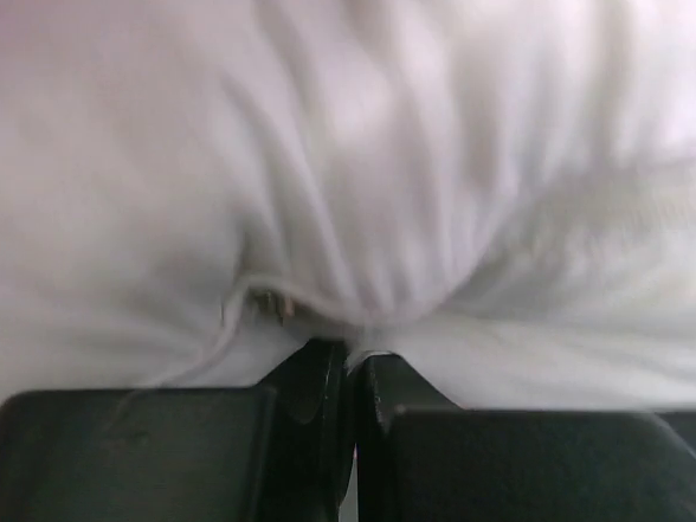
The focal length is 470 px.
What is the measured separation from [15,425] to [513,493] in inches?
1.54

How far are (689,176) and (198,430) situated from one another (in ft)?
0.591

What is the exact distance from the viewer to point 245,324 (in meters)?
0.144

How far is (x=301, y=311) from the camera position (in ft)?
0.459

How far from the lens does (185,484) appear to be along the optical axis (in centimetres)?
3.5

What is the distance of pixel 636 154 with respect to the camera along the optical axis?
15.5 cm

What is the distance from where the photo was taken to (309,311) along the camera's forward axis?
140 millimetres

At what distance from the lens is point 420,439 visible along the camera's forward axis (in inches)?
1.42

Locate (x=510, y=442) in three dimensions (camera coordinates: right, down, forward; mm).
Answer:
(13, 14, 36)

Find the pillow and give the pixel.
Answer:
(451, 163)

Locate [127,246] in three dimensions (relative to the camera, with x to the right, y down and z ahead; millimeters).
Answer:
(-61, -4, 129)

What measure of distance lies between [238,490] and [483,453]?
0.019 m

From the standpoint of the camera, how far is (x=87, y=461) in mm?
36

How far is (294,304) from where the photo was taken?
140 mm
